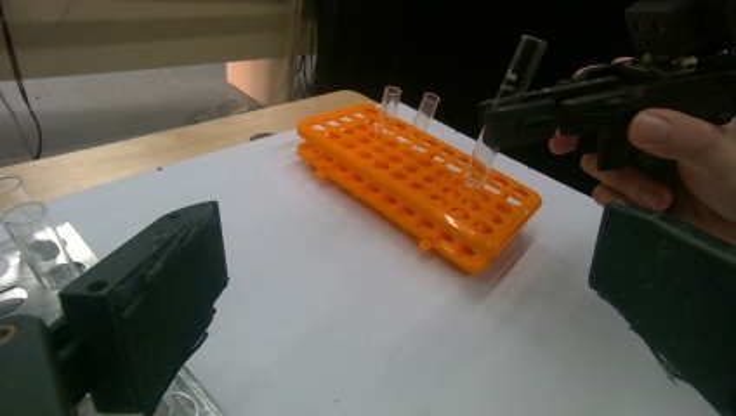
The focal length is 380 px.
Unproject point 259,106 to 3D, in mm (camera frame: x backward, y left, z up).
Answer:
(-2001, 576, 542)

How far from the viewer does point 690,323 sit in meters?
0.07

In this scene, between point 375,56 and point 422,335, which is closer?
point 422,335

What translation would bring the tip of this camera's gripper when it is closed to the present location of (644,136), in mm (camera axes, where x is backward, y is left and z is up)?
(-88, -138, 40)

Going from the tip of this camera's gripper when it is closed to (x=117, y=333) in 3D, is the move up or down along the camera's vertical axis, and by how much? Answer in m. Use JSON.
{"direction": "down", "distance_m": 0.017}

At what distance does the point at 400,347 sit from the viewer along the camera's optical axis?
0.880 feet

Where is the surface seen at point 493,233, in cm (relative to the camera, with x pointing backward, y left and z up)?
(-31.5, -10.5, -2.1)

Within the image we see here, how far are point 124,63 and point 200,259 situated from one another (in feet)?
5.25

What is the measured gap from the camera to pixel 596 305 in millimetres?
336

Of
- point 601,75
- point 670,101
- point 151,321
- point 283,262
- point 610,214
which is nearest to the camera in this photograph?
point 151,321

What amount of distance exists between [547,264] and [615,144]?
178 mm

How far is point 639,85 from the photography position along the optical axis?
20.6 cm

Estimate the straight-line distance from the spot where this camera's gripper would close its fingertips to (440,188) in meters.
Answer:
0.25

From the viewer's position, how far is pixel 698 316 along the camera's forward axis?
6.8 cm

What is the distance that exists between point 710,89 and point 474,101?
41.27 inches

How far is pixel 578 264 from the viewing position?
1.244ft

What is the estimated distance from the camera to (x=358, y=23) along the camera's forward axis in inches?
53.30

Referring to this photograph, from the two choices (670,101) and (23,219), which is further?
(670,101)

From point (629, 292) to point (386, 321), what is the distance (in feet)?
0.71

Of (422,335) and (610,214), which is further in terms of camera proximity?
(422,335)

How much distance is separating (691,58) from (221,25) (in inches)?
64.13

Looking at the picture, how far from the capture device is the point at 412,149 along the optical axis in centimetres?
40.5

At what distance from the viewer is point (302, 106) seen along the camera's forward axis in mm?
600

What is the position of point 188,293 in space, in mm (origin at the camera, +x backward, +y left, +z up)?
(-73, 35, -17)

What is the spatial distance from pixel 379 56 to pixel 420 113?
1.16 m

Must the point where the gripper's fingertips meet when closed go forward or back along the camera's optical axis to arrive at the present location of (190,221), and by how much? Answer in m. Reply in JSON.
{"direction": "back", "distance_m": 0.034}

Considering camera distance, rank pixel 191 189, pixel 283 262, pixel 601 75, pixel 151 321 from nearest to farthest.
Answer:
1. pixel 151 321
2. pixel 601 75
3. pixel 283 262
4. pixel 191 189
